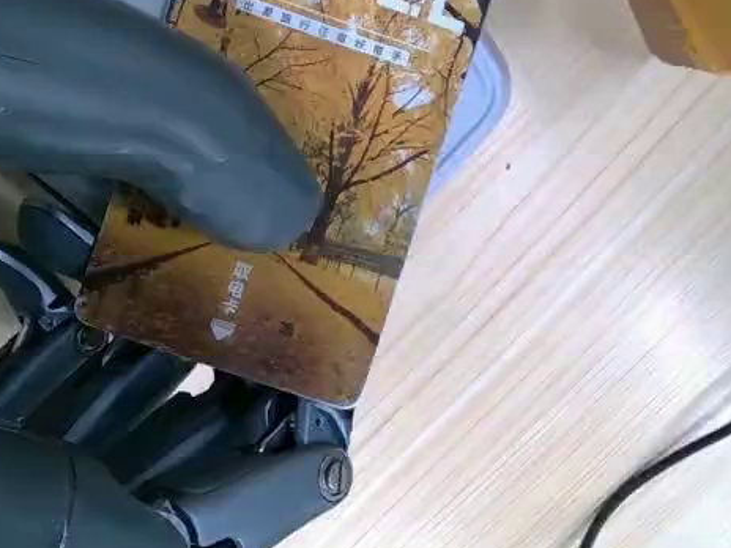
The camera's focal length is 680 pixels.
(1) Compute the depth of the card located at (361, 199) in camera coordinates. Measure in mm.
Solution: roughly 127 mm
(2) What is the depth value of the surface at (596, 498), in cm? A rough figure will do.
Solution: roughly 31 cm
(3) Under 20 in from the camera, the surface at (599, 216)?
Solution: yes
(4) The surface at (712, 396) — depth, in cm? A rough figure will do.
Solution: roughly 31 cm
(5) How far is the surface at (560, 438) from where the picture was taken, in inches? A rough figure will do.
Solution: roughly 11 in
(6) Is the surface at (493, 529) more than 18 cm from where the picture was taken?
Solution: yes
